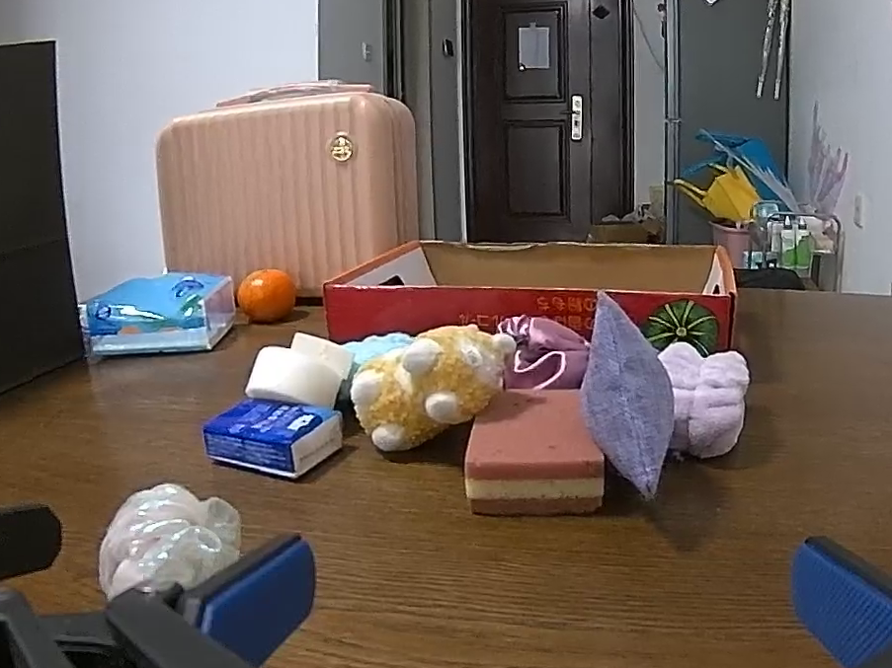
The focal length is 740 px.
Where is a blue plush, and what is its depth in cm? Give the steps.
Location: (628, 398)
Endpoints: (581, 387), (672, 404)
Size in pixels = √((672 − 581)² + (404 − 387)²) = 93 px
Actual size ≈ 4.5 cm
Depth = focal length × actual size / size in pixels = 740 × 4.5 / 93 = 35.8 cm
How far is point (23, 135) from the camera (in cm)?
53.7
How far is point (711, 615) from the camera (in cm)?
29.6
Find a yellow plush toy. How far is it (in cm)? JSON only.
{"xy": [442, 380], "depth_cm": 40.3}
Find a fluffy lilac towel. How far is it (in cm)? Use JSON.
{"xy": [710, 389], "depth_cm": 42.8}
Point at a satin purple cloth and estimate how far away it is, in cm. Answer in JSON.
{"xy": [551, 353], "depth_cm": 47.1}
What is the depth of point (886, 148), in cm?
172.1
